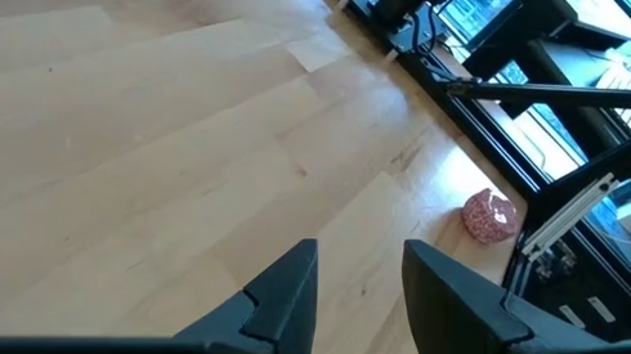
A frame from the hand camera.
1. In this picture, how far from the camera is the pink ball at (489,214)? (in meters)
The z-distance from the camera to the pink ball at (489,214) is 0.477m.
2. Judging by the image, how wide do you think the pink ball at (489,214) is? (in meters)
The pink ball at (489,214) has a width of 0.065m.
